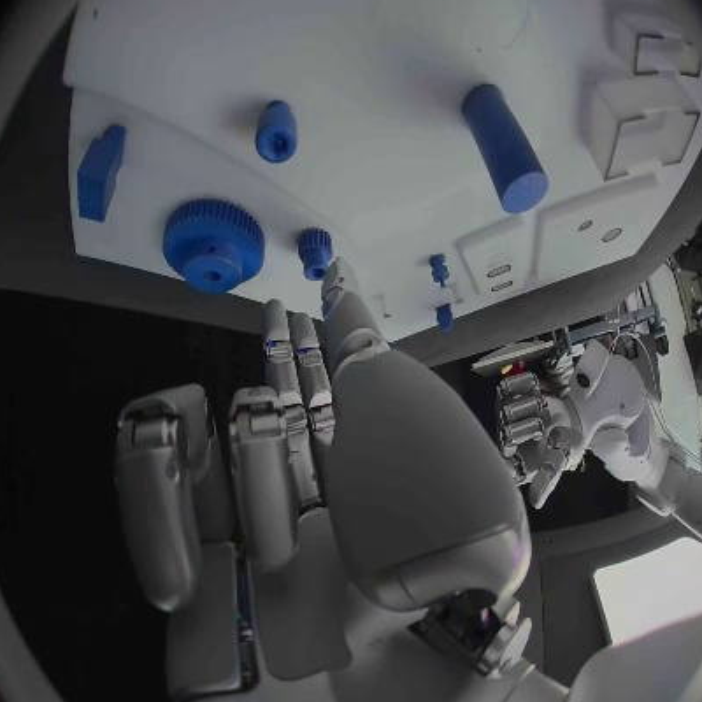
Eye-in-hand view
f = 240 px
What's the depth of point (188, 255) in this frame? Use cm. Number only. 11.0
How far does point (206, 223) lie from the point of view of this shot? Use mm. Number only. 99
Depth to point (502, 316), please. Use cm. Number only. 33.3
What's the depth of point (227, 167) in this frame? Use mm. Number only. 82
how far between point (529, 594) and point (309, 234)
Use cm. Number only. 271.0
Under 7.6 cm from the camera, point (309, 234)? No
